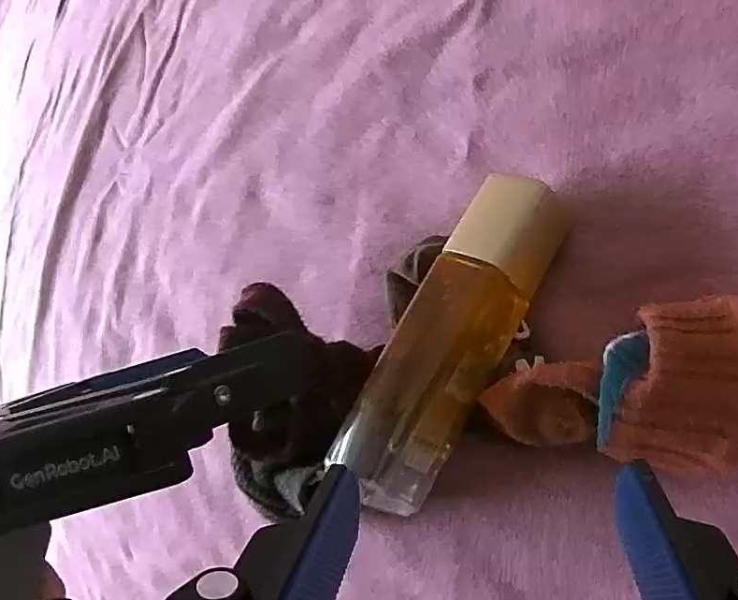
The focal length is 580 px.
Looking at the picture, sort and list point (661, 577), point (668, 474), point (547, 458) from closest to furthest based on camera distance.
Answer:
point (661, 577) → point (668, 474) → point (547, 458)

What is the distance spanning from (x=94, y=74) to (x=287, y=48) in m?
0.299

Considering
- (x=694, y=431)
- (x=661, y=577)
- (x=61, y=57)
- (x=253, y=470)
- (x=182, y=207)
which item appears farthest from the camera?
(x=61, y=57)

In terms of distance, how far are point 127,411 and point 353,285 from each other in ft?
0.508

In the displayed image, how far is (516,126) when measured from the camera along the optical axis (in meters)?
0.219

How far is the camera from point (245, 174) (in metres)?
0.320

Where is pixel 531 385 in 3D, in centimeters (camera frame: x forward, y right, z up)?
(16.7, 4.9, -2.6)

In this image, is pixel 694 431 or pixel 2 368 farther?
pixel 2 368

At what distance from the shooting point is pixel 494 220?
19.2cm

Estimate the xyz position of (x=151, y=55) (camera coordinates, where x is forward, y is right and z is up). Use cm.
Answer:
(41.9, -18.6, 19.7)

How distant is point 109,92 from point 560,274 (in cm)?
43.9

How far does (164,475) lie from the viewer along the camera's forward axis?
122 mm

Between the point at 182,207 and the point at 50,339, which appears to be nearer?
the point at 182,207

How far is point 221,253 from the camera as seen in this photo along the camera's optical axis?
0.326 m

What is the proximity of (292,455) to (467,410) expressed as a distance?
6.7cm

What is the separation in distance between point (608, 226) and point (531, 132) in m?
0.051

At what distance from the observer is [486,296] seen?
186 millimetres

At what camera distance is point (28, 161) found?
0.590 meters

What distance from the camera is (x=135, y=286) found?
388mm

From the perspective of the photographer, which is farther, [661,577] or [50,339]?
[50,339]

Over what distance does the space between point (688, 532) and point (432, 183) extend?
0.184m

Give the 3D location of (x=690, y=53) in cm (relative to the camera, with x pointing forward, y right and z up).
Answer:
(17.7, 11.6, 9.6)

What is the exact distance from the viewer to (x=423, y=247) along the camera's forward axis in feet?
0.727
